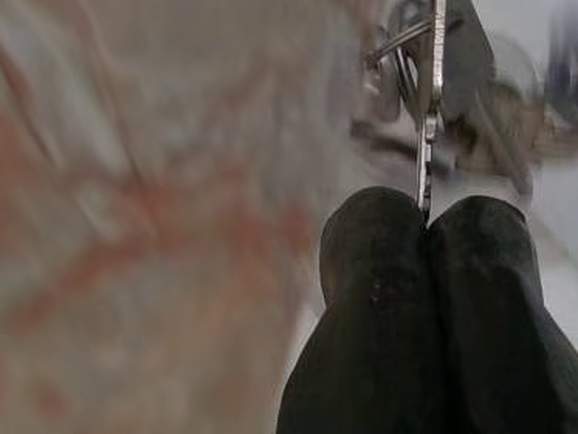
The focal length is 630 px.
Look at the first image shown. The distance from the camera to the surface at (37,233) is 14.1 inches.
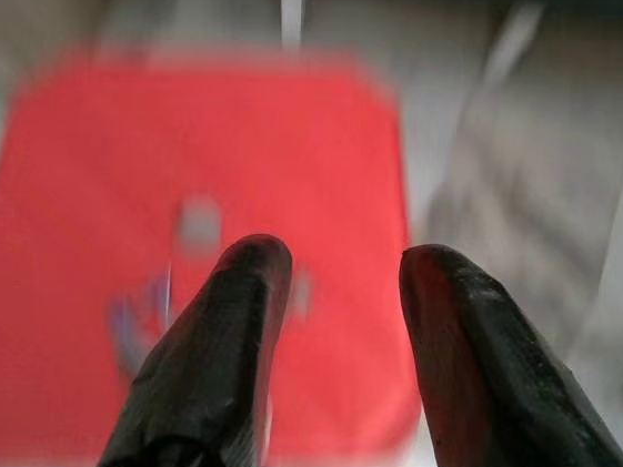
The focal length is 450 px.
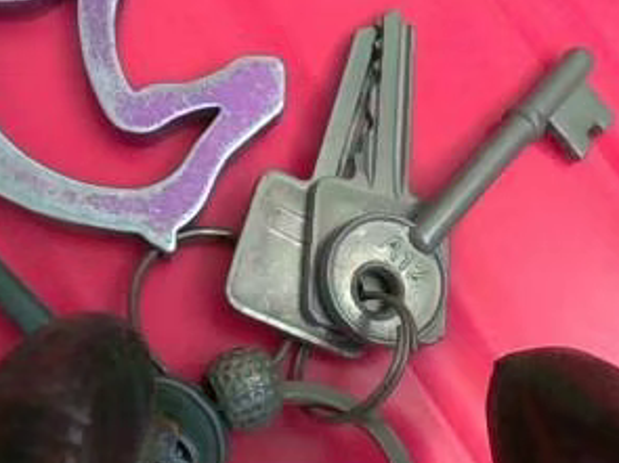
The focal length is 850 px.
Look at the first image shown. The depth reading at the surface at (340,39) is 23.4 inches.
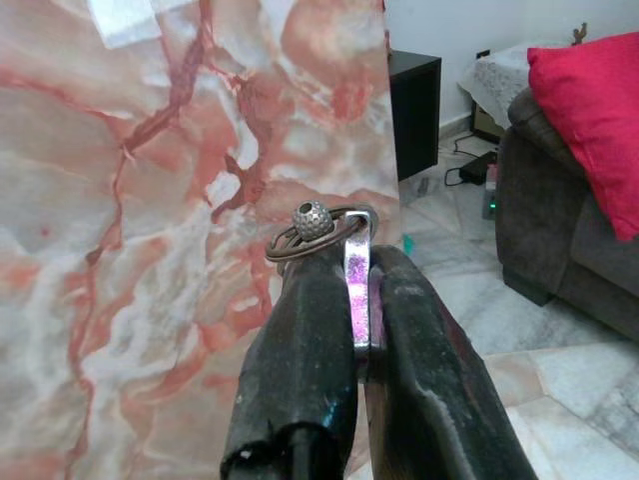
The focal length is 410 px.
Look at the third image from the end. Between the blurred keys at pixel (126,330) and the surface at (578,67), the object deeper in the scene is the surface at (578,67).
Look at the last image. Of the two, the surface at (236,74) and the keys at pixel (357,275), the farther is the surface at (236,74).
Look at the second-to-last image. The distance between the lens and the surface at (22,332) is 4.4 inches.
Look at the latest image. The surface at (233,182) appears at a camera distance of 12.3 inches.
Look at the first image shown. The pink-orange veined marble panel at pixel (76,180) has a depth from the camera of 14.7 inches.
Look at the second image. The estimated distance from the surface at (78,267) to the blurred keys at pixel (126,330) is 1.9 inches.
